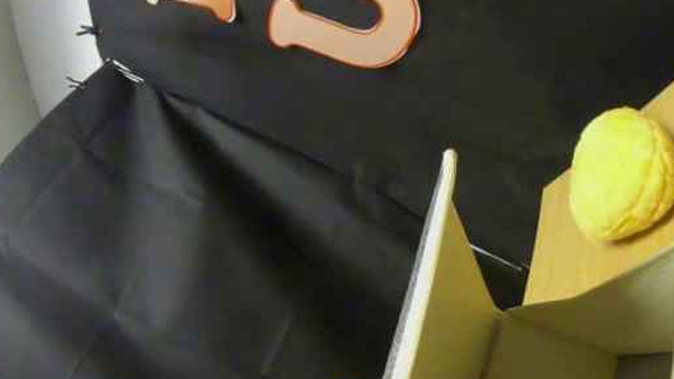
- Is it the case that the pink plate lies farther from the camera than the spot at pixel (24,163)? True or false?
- not in view
